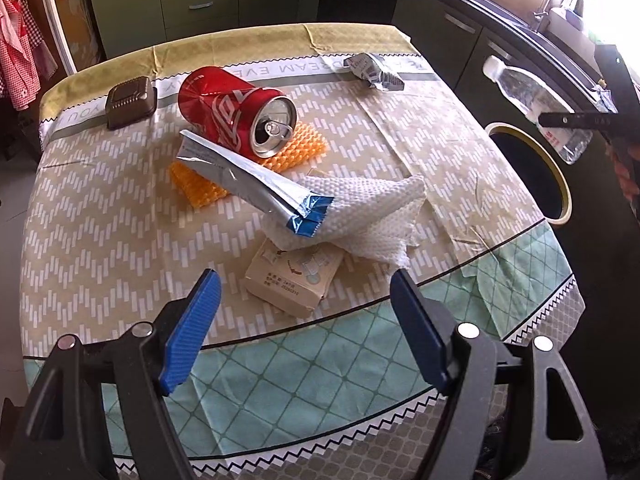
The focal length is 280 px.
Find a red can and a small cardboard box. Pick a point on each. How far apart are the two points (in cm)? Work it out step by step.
Red can: at (252, 120), depth ≈ 20.3 cm
Small cardboard box: at (293, 279), depth ≈ 19.0 cm
Gap in the image plane ≈ 11.9 cm
Depth gap = 20.3 - 19.0 = 1.3 cm
Straight-line distance = √(gap in the image plane² + depth gap²) = √(11.9² + 1.3²) = 12.0 cm
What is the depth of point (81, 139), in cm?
26.4
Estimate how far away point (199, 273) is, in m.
0.201
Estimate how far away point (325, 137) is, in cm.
29.1
